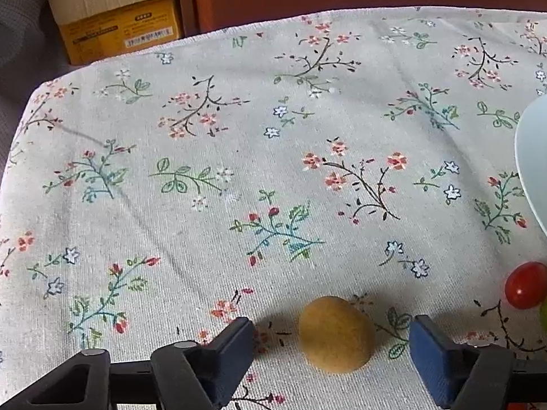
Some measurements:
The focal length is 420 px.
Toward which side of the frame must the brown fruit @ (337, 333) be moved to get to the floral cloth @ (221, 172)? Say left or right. left
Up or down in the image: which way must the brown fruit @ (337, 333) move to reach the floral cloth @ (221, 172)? up
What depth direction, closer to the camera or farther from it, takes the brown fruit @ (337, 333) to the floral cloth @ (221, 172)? farther
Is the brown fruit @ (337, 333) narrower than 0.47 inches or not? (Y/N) N
